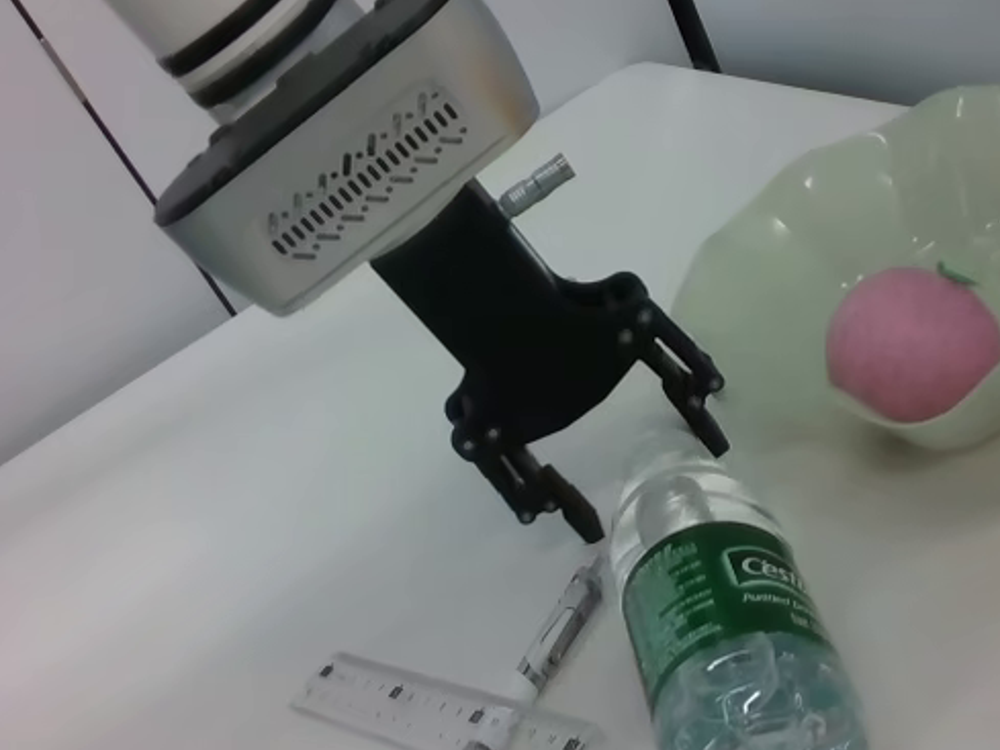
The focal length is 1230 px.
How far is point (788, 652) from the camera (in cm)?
34.3
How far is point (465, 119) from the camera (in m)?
0.318
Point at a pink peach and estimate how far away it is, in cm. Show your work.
Location: (904, 342)
Edge pixels: (855, 399), (967, 286)
Apparent size = sqrt((967 - 855)^2 + (399 - 286)^2) = 159 px
Real size ≈ 5.7 cm
Depth = focal length * real size / apparent size = 1230 * 5.7 / 159 = 44.1 cm
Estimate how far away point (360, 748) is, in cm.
46.5
